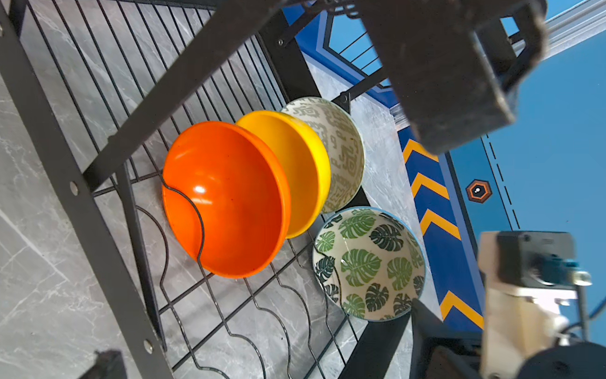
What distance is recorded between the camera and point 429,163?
74.3 cm

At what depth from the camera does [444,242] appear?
69.8 centimetres

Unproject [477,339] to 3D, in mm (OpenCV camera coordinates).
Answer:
(123, 99, 230)

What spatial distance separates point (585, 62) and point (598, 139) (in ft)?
0.432

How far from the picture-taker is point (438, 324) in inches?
9.82

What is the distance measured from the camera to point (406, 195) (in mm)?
661

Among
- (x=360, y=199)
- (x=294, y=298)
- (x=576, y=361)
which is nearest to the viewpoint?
(x=576, y=361)

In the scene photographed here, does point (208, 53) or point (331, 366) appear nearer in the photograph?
point (208, 53)

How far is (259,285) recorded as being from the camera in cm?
31.7

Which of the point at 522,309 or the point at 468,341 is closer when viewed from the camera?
the point at 522,309

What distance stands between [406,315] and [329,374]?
0.360ft

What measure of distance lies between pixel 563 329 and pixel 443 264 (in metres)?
0.509

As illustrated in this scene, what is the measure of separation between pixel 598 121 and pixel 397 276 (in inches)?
18.68

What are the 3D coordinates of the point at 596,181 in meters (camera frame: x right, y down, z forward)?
(0.484, -0.012, 0.554)

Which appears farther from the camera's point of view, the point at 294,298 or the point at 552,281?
the point at 294,298

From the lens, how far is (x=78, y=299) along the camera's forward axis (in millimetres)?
203

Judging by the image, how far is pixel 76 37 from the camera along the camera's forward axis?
0.814 ft

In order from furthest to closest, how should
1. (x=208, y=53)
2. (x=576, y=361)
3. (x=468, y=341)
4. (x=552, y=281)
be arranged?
(x=468, y=341) → (x=552, y=281) → (x=576, y=361) → (x=208, y=53)

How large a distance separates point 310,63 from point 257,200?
1.186 ft

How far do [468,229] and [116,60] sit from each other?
67.2 centimetres

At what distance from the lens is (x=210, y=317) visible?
267 millimetres

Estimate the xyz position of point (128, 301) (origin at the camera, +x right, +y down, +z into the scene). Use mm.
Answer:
(-102, 61, 176)

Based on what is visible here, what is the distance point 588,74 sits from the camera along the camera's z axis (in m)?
0.580
